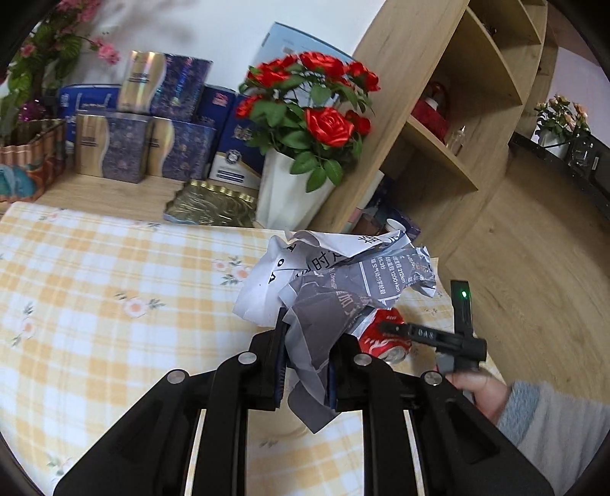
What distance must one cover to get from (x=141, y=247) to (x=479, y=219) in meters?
0.97

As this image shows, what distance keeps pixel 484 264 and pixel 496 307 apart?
15.5 centimetres

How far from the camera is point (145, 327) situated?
0.719 ft

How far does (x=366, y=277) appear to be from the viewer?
0.11 meters

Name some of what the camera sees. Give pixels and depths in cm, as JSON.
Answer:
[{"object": "crumpled grey-and-white printed paper", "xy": [336, 275], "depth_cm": 10.9}]

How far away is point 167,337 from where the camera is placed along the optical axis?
22.7cm

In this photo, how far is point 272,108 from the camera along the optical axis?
322 millimetres

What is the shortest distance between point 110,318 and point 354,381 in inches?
11.01

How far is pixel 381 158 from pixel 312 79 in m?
0.21

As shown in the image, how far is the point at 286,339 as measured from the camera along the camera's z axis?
9.3cm

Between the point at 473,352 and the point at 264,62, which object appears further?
the point at 264,62

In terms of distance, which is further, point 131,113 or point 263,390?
point 131,113

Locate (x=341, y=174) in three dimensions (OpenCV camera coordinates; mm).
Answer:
(64, -135, 382)

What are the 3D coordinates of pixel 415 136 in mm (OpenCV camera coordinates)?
(287, -301, 499)

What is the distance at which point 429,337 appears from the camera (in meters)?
0.26

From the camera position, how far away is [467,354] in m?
0.23

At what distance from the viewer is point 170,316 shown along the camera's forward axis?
24.9 centimetres

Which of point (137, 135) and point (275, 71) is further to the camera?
point (137, 135)
